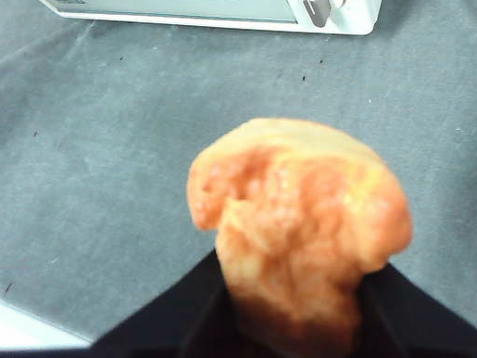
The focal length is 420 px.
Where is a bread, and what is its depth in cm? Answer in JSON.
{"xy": [297, 219], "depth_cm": 7.9}
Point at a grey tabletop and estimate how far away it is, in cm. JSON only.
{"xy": [469, 145], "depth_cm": 30.8}
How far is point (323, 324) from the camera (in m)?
0.078
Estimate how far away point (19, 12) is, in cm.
55.0
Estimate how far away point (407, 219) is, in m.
0.084
